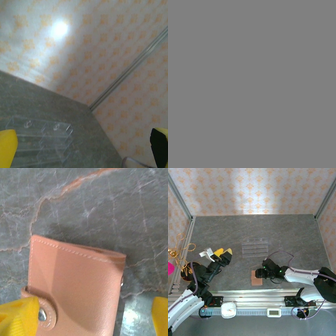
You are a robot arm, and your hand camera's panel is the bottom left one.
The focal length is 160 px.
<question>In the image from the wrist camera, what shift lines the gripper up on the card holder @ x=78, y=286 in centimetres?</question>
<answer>1.1 to the left, 0.7 up</answer>
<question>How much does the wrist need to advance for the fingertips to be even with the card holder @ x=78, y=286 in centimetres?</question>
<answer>0.8</answer>
